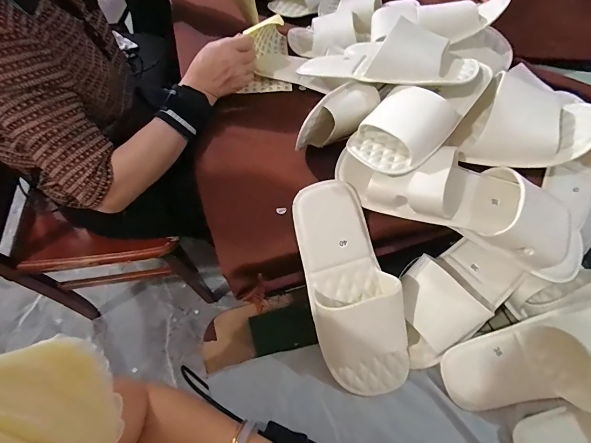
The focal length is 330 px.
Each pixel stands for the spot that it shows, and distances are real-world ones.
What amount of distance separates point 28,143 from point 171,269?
66.1cm

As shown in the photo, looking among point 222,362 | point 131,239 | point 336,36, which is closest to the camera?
point 222,362

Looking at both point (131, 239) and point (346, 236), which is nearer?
point (346, 236)

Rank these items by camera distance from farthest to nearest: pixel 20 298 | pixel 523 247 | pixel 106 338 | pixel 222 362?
pixel 20 298 → pixel 106 338 → pixel 222 362 → pixel 523 247

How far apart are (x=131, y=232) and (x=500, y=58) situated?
0.929m

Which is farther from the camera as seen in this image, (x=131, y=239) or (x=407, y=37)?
(x=131, y=239)

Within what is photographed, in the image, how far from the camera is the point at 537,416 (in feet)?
1.293

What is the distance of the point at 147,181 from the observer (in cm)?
50.7

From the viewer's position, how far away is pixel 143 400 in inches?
12.66

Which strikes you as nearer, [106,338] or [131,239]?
[131,239]

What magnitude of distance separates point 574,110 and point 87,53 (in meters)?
0.705

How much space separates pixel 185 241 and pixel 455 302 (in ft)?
2.748

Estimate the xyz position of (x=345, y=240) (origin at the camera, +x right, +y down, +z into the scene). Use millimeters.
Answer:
(62, 24, 409)

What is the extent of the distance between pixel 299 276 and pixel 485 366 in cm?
25.1

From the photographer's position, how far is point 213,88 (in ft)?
1.690

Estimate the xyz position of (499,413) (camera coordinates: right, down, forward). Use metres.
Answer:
(0.251, 0.236, 0.403)

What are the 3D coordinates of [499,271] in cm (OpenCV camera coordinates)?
(27.7, 6.8, 44.4)

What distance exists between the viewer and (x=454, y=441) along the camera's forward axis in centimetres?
39.8

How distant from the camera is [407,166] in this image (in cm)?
38.6

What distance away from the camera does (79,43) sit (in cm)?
50.1

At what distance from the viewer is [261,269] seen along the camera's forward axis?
406 millimetres

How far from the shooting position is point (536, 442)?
383 mm

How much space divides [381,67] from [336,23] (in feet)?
0.811
